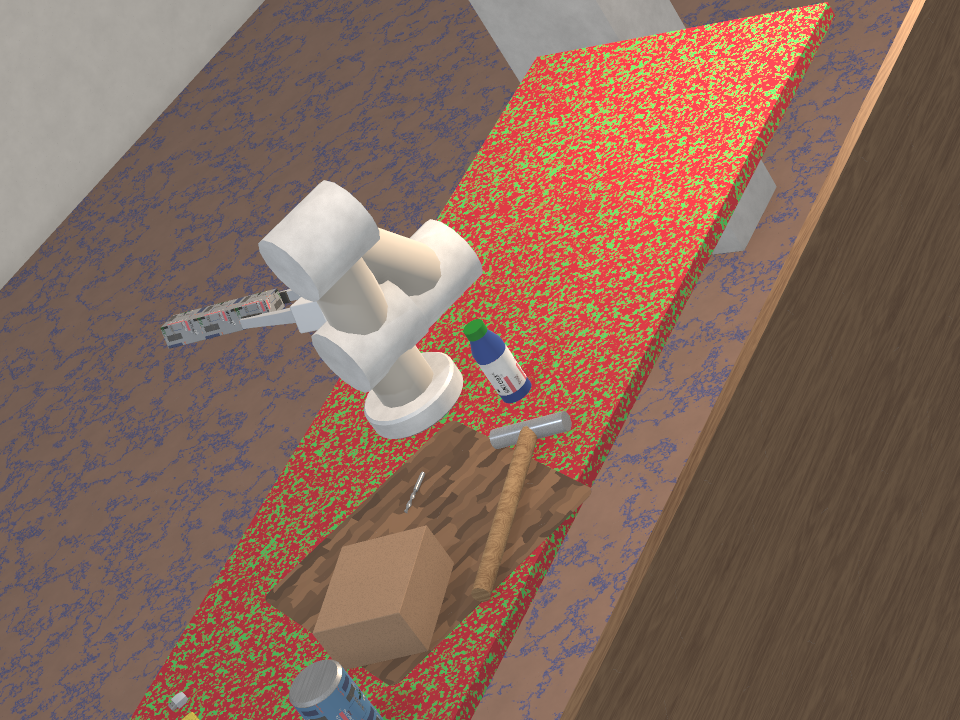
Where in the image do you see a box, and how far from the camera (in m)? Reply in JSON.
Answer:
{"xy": [218, 318], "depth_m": 3.930}

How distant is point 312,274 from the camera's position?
3.441 m

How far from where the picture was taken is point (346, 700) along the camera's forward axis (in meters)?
3.143

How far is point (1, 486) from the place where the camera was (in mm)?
5926

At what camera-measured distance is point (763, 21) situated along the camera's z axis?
4.010m

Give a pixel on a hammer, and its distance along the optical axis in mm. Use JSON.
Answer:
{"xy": [512, 490], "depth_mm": 3396}

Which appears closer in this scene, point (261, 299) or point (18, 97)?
point (261, 299)

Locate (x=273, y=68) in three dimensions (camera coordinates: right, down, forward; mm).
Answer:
(-532, -752, 6847)

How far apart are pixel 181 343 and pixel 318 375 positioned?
1.622 meters

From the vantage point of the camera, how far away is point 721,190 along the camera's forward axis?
12.197ft

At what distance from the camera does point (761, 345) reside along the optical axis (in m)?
3.154

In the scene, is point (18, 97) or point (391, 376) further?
point (18, 97)

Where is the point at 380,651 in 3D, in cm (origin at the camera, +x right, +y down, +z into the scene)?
(-12.3, 36.1, 329.2)

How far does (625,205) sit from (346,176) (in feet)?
8.005

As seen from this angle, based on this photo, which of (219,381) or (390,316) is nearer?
(390,316)

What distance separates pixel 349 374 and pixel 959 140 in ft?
2.899

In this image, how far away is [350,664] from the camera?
10.895 feet

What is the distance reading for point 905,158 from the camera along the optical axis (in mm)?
3458

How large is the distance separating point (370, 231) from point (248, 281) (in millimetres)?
2597
